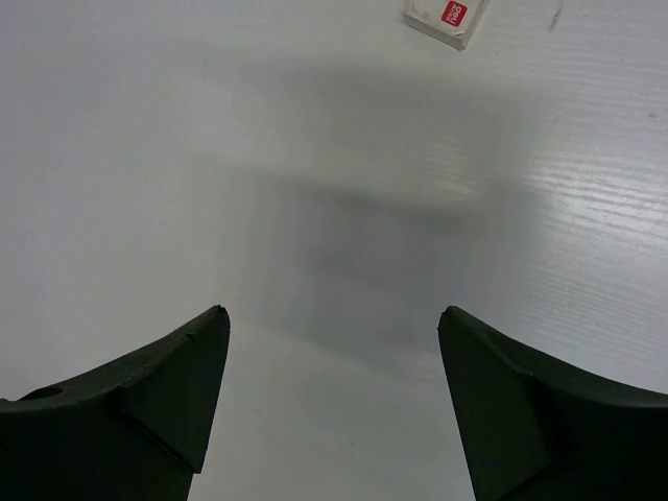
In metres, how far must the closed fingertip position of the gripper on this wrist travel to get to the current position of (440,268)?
0.083

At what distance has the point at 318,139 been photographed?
0.715 ft

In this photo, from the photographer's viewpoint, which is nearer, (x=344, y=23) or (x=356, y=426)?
(x=344, y=23)

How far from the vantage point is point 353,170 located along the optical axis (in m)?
0.215

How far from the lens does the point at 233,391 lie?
0.273 meters

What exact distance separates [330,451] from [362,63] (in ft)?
0.741

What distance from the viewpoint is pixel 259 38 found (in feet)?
0.714

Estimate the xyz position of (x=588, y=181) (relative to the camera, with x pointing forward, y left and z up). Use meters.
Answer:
(0.181, -0.110, 0.033)

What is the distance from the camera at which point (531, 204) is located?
0.190 m

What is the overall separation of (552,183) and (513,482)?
5.52 inches

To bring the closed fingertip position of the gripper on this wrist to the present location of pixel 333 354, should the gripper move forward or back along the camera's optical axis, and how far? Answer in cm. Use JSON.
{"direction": "forward", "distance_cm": 9.2}

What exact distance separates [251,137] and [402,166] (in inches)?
3.46

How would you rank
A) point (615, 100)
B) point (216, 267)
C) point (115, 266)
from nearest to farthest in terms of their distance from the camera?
point (615, 100)
point (216, 267)
point (115, 266)

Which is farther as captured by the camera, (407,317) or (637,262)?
(407,317)

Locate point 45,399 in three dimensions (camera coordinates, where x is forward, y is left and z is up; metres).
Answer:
(0.069, 0.050, -0.024)

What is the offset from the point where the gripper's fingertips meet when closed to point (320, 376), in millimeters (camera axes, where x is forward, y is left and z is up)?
(98, 10, -51)

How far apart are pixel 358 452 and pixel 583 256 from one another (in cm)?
16.9

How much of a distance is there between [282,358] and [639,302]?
0.190m

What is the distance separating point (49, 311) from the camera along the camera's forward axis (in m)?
0.319

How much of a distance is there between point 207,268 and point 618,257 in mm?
223

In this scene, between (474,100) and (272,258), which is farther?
(272,258)

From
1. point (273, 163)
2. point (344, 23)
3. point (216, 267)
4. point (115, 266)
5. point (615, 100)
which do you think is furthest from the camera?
point (115, 266)

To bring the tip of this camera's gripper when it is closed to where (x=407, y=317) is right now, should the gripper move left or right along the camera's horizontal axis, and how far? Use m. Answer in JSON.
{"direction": "right", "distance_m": 0.038}

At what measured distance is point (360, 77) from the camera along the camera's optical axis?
204mm

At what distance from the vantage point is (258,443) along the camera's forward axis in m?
0.275

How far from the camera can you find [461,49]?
186mm

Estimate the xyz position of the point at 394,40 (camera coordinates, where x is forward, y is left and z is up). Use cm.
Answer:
(19.6, -2.5, 10.3)
